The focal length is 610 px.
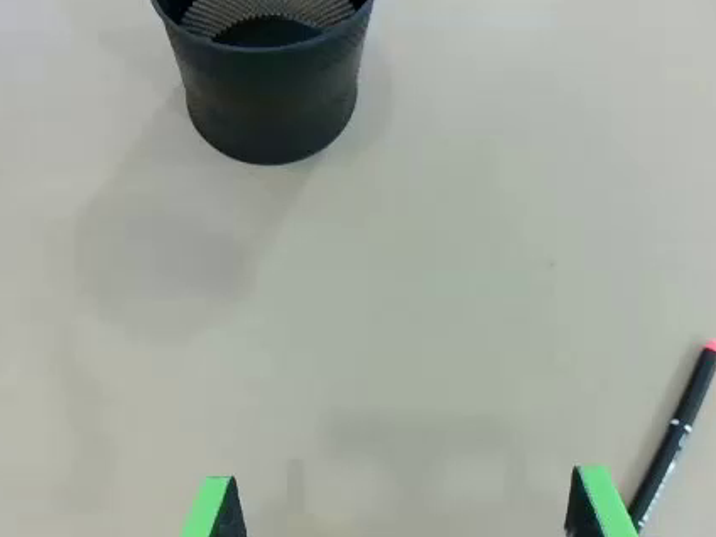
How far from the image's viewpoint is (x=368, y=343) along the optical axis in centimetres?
26.6

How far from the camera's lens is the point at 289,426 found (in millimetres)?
255

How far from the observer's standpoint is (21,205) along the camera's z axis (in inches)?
10.40

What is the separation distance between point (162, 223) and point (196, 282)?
0.03m

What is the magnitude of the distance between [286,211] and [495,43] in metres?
0.14

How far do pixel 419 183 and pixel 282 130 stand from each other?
0.233 ft

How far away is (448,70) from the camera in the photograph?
29.9 cm

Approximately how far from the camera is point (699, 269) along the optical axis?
0.953 ft

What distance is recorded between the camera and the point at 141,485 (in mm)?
243

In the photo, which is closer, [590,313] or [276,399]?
[276,399]

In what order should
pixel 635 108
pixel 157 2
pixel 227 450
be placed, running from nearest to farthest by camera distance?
pixel 157 2 < pixel 227 450 < pixel 635 108

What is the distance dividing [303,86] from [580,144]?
156 mm

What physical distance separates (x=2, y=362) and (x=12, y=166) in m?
0.10

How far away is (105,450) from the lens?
0.24 m

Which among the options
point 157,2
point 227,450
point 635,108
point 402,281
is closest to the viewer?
point 157,2

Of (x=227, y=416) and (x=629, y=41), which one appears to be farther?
(x=629, y=41)

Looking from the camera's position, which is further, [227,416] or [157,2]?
[227,416]

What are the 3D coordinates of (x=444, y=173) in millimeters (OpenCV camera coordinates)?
(41, -45, 287)

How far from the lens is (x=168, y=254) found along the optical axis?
0.873 ft

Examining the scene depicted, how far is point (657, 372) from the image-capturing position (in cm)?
27.6

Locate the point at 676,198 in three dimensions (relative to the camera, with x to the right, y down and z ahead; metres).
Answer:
(0.170, -0.040, 0.298)

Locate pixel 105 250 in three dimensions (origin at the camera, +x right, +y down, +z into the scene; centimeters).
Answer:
(-11.5, -0.9, 26.4)

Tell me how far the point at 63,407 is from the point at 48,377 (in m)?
0.01
